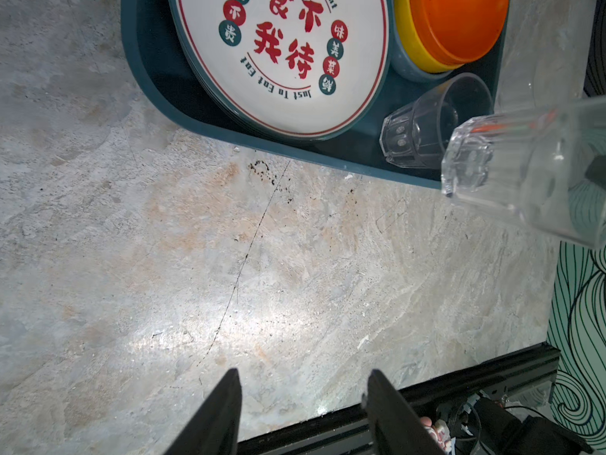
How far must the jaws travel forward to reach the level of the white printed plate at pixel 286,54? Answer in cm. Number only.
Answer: 21.8
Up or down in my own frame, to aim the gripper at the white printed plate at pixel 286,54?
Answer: up
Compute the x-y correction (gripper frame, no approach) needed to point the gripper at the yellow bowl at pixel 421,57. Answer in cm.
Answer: right by 12.3, up by 11.7
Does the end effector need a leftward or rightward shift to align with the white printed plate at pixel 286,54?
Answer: left
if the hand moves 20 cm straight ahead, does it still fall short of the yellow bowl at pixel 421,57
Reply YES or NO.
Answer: YES.
